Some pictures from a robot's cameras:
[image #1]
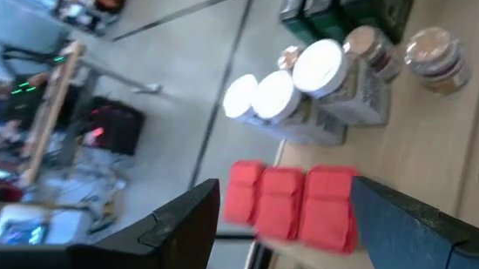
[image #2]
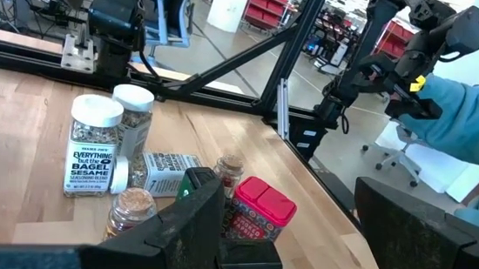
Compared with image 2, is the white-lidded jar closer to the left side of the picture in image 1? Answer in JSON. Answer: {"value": "no"}
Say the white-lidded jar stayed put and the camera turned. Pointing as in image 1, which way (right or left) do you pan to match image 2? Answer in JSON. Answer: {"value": "right"}
